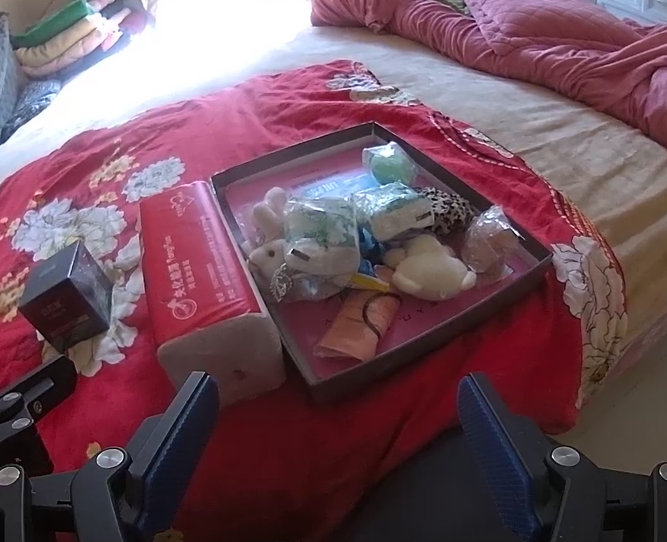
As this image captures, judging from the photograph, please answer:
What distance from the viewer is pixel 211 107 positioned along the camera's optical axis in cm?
68.7

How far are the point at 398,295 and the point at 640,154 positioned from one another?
18.85 inches

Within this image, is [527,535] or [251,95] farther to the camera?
[251,95]

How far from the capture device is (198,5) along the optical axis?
2.269m

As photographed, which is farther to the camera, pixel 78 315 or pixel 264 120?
pixel 264 120

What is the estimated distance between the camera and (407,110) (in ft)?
1.741

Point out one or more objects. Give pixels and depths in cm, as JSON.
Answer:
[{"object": "crumpled pink quilt", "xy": [571, 28], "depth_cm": 60.4}, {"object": "red floral blanket", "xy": [248, 118], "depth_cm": 61.5}, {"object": "dark box", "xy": [65, 299], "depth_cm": 31.0}, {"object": "orange cloth", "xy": [359, 324], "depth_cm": 28.3}, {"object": "green ball", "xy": [388, 165], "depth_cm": 39.1}, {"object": "dark shallow tray", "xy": [530, 245], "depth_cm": 31.3}]

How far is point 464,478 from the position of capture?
0.683ft

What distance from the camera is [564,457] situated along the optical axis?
7.1 cm

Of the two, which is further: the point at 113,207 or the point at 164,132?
the point at 164,132

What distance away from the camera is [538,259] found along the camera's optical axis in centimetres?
30.8

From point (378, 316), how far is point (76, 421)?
27.1 cm

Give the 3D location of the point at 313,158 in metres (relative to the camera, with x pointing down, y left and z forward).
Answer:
(-0.142, 0.026, 0.483)

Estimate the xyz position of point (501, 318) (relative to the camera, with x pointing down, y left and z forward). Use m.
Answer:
(0.038, -0.133, 0.290)

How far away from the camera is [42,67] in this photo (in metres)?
1.341

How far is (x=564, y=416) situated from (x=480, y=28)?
31.87 inches

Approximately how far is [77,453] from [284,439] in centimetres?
17.8

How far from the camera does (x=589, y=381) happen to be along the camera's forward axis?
311 millimetres
